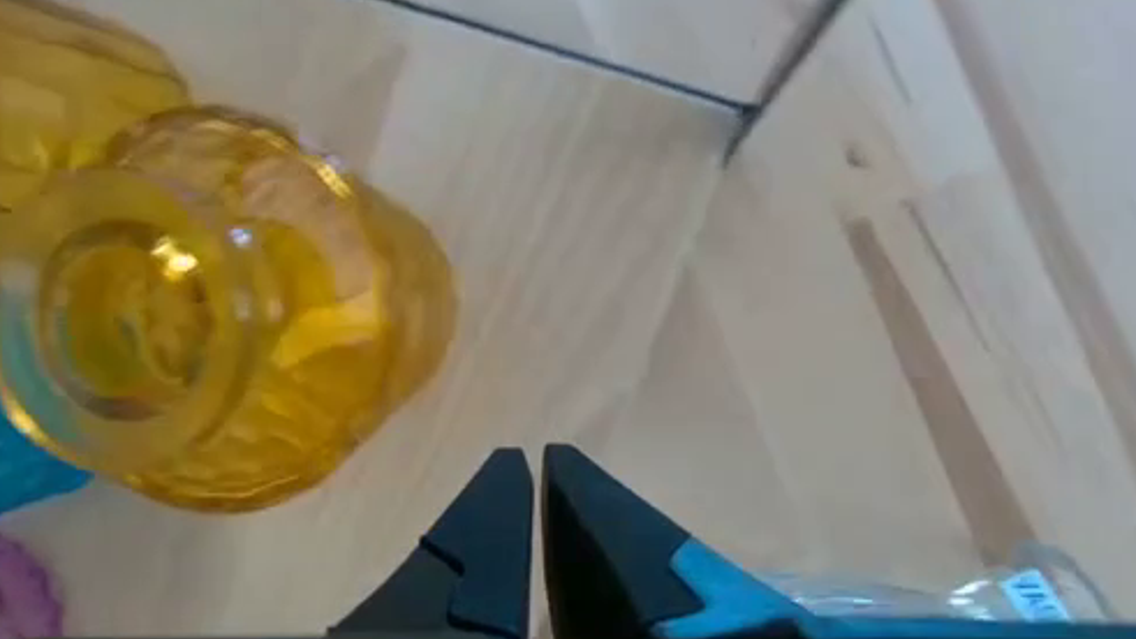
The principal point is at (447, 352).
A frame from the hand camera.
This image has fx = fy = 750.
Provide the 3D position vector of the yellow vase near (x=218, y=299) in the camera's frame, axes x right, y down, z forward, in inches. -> (-1.4, -0.3, 4.3)
